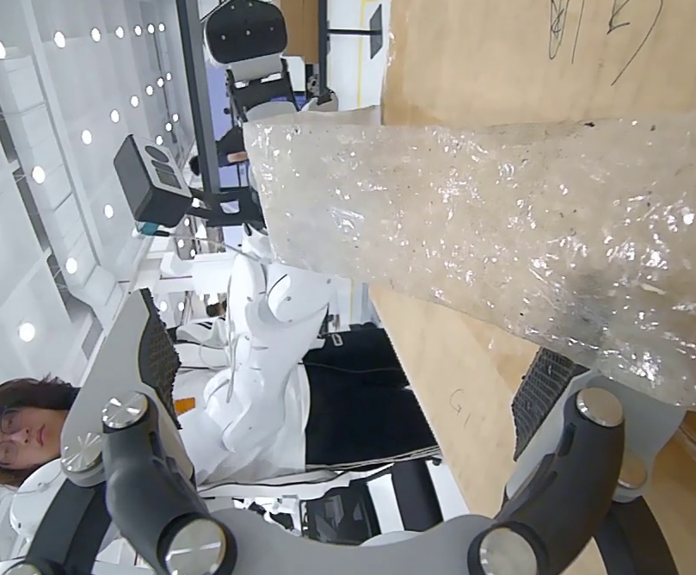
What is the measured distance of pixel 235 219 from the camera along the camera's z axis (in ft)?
1.152

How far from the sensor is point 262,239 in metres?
0.375

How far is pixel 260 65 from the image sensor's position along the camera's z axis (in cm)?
29.9

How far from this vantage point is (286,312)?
42.7 centimetres

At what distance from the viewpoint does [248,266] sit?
0.418m

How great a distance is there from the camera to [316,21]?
3.797 ft
